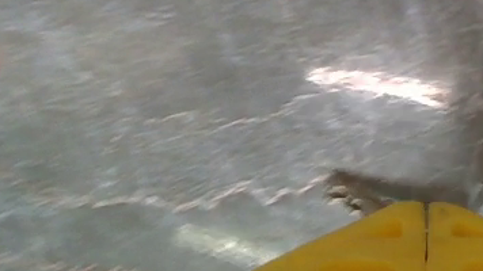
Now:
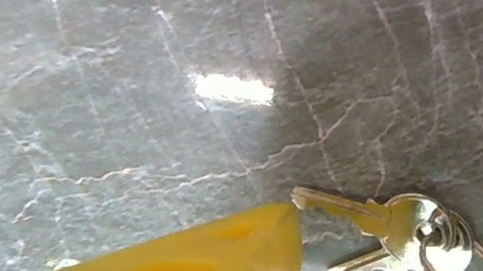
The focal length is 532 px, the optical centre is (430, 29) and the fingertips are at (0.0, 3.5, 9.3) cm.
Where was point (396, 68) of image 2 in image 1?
[379, 29]
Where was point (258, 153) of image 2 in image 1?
[276, 102]
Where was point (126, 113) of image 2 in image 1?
[181, 66]
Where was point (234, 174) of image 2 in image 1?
[258, 119]
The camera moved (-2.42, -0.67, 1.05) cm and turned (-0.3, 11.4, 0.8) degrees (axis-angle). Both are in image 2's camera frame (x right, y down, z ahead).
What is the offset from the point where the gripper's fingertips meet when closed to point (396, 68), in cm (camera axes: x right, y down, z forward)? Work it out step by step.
In image 1: (379, 29)
Lens distortion: small
Without the rotation = (379, 29) rotated by (0.3, -11.4, -0.8) degrees = (269, 28)
Disparity in x = 269 - 396 = -127 px
Pixels from centre = 269 - 430 = -161 px
Depth = (focal length · move right - pixels from centre · move ahead) / disparity = (532 · (-2.42) - (-161) · 1.05) / (-127) = (-1287.44 - (-169.05)) / (-127) = -1118.39 / (-127) = 8.8 cm
Right of the camera = (x - centre x) · depth / focal length = (396 - 430) · 8.8 / 532 = -0.6 cm
Down from the camera = (y - centre y) · depth / focal length = (68 - 29) · 8.8 / 532 = 0.6 cm
Offset = (right, down, depth) - fingertips = (-0.6, 0.6, 8.8) - (0.0, 3.5, 9.3) = (-0.6, -2.9, -0.5) cm
Is that point where the fingertips would close? no
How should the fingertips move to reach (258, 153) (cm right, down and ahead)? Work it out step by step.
In image 1: (276, 102)
Lens distortion: small
Without the rotation = (276, 102) rotated by (0.3, -11.4, -0.8) degrees = (154, 108)
Disparity in x = 154 - 258 = -104 px
Pixels from centre = 154 - 430 = -276 px
Depth = (focal length · move right - pixels from centre · move ahead) / disparity = (532 · (-2.42) - (-276) · 1.05) / (-104) = (-1287.44 - (-289.8)) / (-104) = -997.64 / (-104) = 9.6 cm
Right of the camera = (x - centre x) · depth / focal length = (258 - 430) · 9.6 / 532 = -3.1 cm
Down from the camera = (y - centre y) · depth / focal length = (153 - 29) · 9.6 / 532 = 2.2 cm
Offset = (right, down, depth) - fingertips = (-3.1, 2.2, 9.6) - (0.0, 3.5, 9.3) = (-3.1, -1.3, 0.3) cm
Is that point where the fingertips would close? maybe
